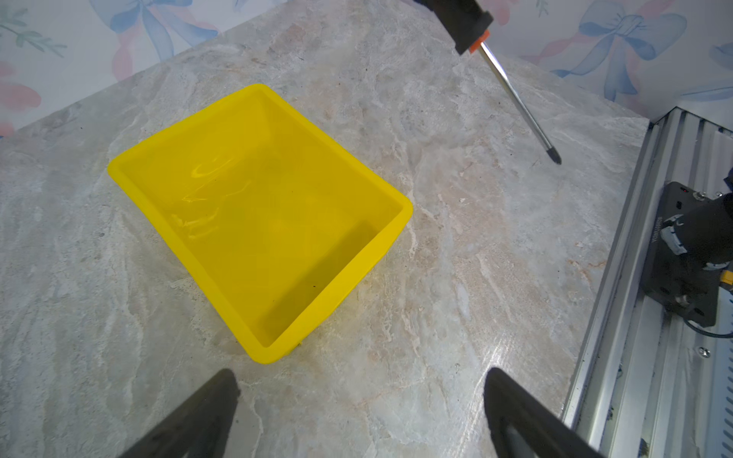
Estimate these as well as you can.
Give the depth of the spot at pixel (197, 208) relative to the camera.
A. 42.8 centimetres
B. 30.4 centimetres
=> B.
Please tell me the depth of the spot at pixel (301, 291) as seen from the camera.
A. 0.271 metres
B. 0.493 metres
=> A.
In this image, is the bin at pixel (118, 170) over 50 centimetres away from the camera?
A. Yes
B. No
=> B.
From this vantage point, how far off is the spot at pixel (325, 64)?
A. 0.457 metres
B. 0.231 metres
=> A.
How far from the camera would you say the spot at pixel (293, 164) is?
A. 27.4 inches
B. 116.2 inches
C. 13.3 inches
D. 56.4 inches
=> C.
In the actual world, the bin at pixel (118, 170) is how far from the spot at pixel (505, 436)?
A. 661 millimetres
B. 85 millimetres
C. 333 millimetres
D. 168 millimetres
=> C.
